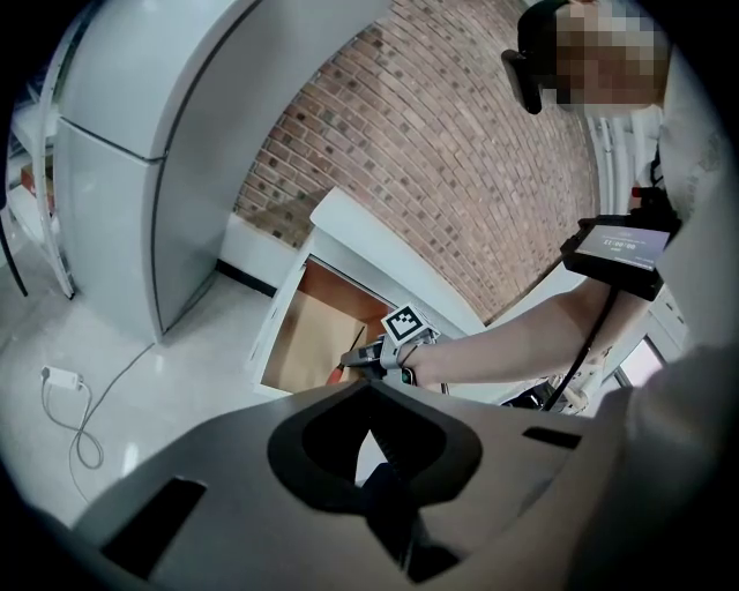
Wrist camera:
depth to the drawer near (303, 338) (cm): 41
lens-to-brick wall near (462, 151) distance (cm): 66
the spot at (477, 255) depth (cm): 106
